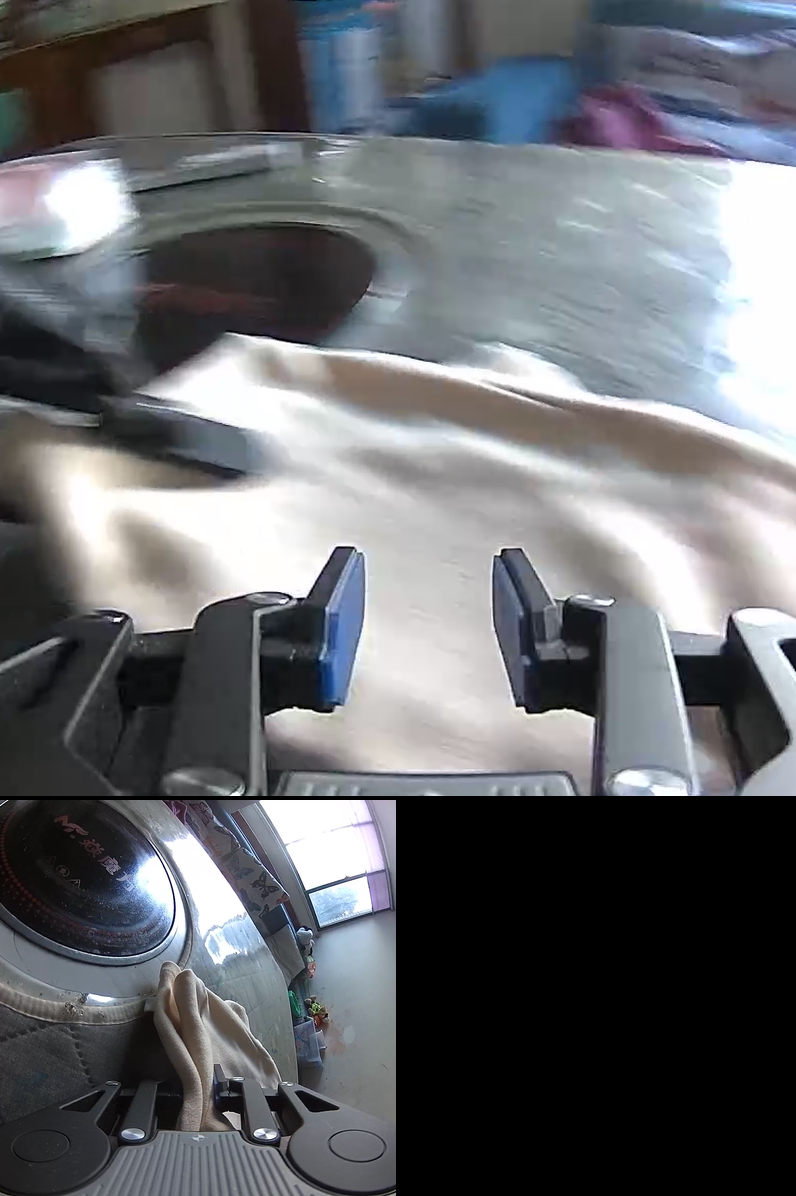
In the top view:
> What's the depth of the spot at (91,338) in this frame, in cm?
It's about 20.7 cm away.
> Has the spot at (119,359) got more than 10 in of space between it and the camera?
no
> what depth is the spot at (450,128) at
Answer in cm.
Roughly 136.7 cm from the viewpoint.
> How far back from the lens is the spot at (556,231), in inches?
Looks like 18.4 in.
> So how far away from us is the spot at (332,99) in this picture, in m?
3.129 m.
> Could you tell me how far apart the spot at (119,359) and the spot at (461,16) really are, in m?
I'd say 2.164 m.
